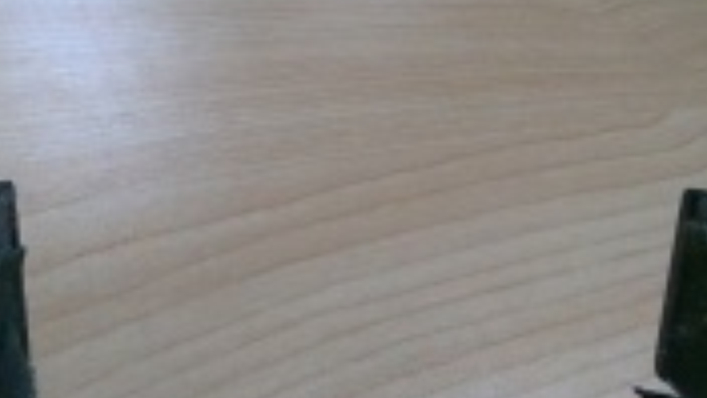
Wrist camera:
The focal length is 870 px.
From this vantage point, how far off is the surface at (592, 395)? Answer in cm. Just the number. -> 16.4
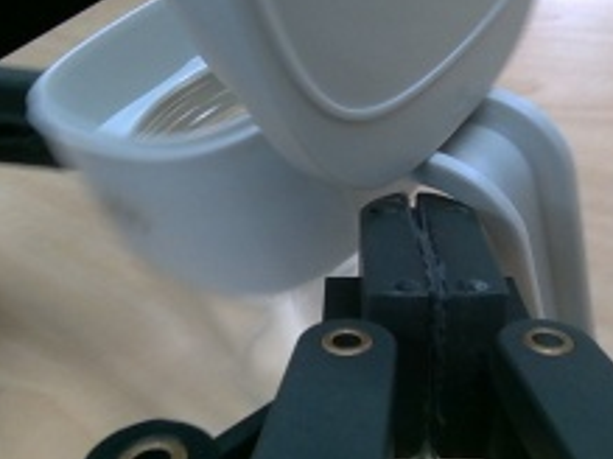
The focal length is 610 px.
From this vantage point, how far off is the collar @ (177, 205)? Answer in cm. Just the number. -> 12.8
